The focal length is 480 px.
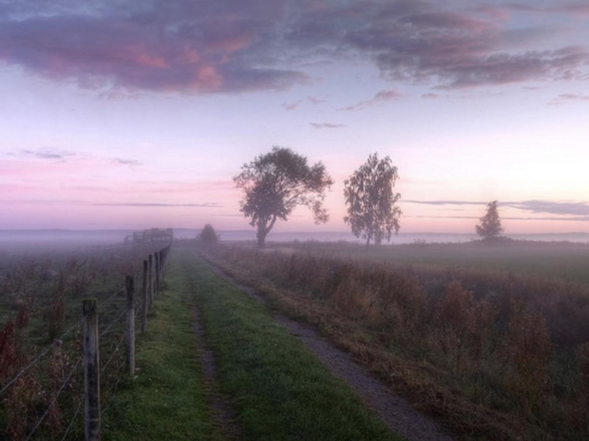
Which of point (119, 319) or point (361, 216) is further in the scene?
point (361, 216)

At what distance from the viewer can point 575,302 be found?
19.8 m

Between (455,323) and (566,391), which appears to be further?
(455,323)

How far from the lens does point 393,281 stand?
21.9 metres

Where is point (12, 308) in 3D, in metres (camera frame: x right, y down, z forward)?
(-9.71, 3.03, 16.94)

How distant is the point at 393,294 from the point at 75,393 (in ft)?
49.3

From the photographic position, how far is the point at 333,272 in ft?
78.0

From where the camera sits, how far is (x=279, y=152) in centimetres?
6964

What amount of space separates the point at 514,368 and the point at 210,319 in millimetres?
9350

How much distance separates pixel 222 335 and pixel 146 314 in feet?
7.18

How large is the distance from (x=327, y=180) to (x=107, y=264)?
42.0 meters

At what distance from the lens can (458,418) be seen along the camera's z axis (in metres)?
7.78

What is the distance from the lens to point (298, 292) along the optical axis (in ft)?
77.7

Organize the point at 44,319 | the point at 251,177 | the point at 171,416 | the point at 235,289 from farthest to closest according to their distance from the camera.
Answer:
the point at 251,177 → the point at 235,289 → the point at 44,319 → the point at 171,416

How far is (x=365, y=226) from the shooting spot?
2850 inches

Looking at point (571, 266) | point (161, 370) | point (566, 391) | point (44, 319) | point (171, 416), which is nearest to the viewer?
point (171, 416)

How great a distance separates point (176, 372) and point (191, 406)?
6.01ft

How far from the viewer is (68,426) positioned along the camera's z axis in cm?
666

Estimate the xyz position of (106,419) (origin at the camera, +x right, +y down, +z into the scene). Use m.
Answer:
(-2.77, 2.95, 7.21)

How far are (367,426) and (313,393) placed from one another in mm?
1518

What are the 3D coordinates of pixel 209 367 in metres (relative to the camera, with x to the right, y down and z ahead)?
(-1.90, 3.31, 10.76)

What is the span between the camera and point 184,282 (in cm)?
2747

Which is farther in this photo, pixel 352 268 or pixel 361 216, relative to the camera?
pixel 361 216
